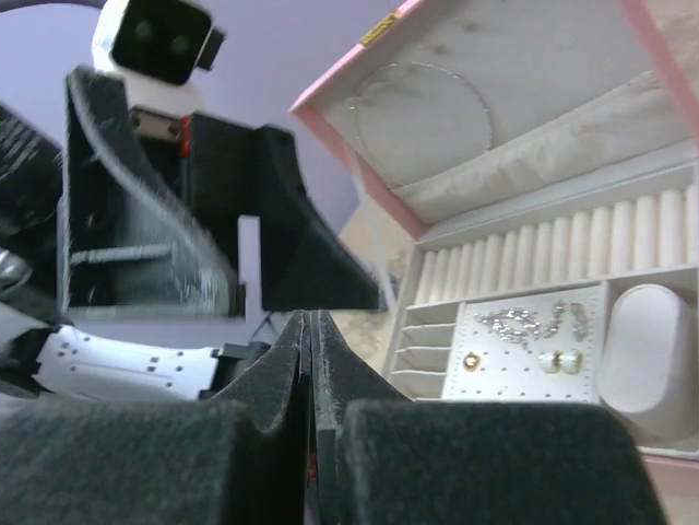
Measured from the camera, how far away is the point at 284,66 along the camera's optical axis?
2.240 ft

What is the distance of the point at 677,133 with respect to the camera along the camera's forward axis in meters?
0.295

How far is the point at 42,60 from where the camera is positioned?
0.567 meters

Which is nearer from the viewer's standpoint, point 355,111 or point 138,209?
point 138,209

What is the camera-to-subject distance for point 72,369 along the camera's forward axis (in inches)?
18.40

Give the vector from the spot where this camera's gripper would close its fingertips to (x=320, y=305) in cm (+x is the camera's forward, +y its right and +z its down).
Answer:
(7.1, -0.1, 0.2)

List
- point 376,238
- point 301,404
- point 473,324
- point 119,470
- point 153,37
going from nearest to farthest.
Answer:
point 119,470, point 301,404, point 153,37, point 473,324, point 376,238

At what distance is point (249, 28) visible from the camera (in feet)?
2.135

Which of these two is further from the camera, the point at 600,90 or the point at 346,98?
the point at 346,98

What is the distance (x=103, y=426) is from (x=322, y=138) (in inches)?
15.35

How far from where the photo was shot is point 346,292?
0.209 meters

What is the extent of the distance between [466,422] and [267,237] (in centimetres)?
21.9

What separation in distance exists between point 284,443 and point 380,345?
51.7 cm

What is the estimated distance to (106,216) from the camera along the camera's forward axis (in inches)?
7.33

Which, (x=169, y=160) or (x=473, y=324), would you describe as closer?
(x=169, y=160)

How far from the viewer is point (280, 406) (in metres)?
0.073

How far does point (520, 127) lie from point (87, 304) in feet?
0.964

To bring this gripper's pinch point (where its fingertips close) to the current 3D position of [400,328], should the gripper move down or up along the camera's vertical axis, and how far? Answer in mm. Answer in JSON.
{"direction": "down", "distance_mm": 40}

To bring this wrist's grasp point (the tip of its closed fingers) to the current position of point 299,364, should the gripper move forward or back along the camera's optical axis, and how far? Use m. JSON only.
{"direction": "back", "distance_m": 0.052}

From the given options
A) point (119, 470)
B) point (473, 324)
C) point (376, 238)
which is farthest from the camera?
point (376, 238)

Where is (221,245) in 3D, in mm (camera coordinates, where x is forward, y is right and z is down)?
(248, -68, -9)

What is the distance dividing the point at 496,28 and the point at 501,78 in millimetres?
34

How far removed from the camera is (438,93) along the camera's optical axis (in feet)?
1.124

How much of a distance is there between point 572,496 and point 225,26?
2.365 ft

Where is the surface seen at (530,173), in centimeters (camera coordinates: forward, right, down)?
(35.2, 12.9, -6.4)

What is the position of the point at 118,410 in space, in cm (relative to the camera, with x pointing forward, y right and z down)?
(3.3, -1.7, 1.1)

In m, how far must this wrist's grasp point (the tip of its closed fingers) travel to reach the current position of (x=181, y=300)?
0.044
